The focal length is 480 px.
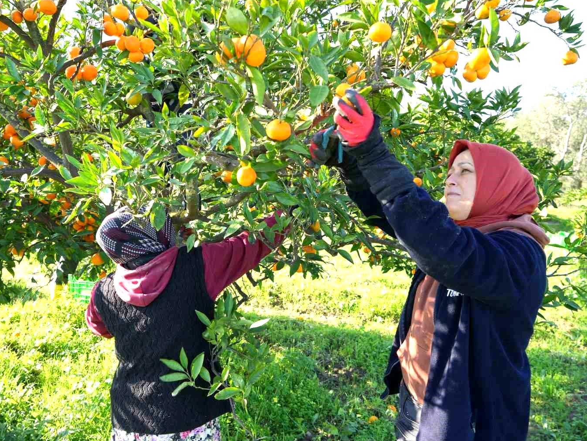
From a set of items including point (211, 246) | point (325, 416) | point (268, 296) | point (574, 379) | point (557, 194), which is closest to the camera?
point (211, 246)

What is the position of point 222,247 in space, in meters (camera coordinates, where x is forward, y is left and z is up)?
(1.63, 0.24, -0.09)

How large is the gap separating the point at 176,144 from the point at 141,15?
483 mm

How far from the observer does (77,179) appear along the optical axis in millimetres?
1189

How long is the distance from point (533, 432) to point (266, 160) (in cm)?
310

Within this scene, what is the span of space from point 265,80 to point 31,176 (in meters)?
1.30

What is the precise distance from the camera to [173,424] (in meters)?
1.59

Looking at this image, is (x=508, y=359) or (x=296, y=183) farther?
(x=296, y=183)

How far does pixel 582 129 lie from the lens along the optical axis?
30.9 metres

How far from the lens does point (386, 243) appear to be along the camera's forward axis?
209 centimetres

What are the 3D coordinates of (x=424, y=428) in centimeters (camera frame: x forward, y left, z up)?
(138, -38, -59)

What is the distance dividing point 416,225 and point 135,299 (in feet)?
3.00

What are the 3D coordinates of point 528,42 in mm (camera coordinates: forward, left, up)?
(1355, -658, 498)

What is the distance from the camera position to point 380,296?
242 inches

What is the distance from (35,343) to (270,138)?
12.1ft

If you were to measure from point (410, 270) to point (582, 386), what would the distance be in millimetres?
2287

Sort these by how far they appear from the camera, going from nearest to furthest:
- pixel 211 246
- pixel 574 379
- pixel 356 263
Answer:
pixel 211 246 < pixel 574 379 < pixel 356 263

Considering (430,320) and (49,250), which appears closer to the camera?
(430,320)

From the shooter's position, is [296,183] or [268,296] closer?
[296,183]

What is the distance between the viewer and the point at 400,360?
65.3 inches

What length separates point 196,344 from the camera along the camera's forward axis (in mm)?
1630

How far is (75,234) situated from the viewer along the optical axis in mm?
2362

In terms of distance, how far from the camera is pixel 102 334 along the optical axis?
182 centimetres
